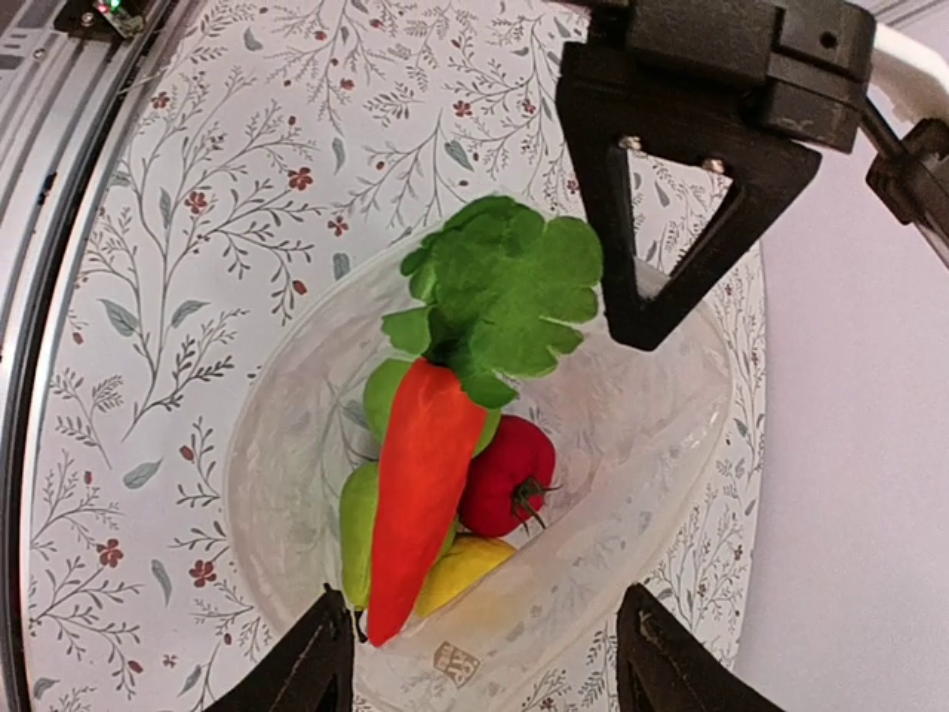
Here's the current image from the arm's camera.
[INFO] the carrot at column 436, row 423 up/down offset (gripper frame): 2 centimetres down
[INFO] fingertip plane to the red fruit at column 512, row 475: 19 centimetres
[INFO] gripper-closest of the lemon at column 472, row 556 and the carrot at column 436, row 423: the carrot
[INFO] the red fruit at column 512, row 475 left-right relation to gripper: right
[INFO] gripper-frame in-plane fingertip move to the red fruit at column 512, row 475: 2 centimetres to the right / 11 centimetres down
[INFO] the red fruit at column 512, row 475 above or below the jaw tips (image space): above
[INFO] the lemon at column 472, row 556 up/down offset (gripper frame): 15 centimetres down
